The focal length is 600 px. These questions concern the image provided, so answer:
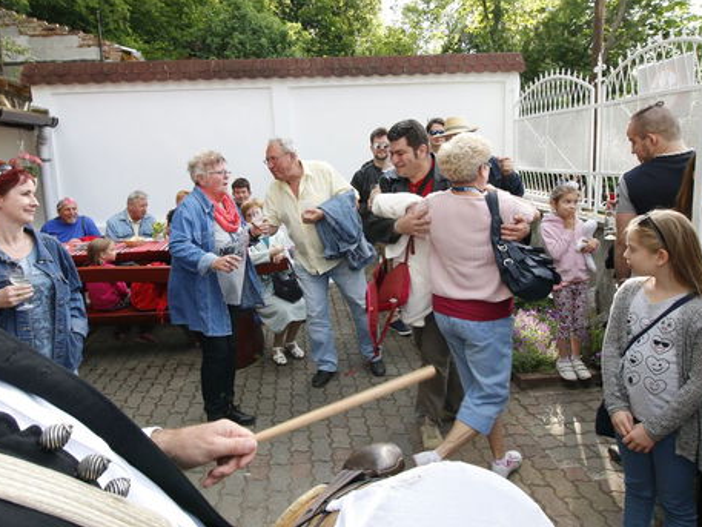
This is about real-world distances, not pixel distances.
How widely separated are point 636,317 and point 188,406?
11.5ft

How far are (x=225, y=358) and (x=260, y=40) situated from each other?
16.2 meters

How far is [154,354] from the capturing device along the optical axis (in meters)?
6.18

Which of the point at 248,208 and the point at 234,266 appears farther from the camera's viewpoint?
the point at 248,208

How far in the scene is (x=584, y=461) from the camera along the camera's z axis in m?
3.69

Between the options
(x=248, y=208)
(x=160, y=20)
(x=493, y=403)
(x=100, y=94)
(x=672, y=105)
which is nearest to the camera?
(x=493, y=403)

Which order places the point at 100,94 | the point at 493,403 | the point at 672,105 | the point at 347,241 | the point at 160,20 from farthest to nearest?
the point at 160,20 > the point at 100,94 > the point at 347,241 > the point at 672,105 > the point at 493,403

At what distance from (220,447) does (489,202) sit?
2.19 metres

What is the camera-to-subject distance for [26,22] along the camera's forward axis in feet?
43.8

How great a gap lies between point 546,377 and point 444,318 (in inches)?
73.3

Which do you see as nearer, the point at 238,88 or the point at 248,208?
the point at 248,208

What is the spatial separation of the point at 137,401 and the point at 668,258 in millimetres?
4119

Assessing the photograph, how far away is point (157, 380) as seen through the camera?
542 centimetres

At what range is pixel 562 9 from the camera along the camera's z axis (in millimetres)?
18440

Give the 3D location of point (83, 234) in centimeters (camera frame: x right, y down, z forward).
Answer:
(-325, -35, 714)

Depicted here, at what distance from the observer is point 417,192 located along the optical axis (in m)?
4.18

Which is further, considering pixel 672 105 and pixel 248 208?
pixel 248 208

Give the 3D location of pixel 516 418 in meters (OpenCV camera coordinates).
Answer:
(1.18, 1.11, 4.29)

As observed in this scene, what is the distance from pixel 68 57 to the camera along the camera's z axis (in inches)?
542

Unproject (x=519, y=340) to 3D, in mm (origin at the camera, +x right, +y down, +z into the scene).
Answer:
(1419, 648, 5084)

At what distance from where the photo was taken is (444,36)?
1099 inches

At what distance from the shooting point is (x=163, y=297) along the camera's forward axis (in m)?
6.09

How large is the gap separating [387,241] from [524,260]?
2.97ft
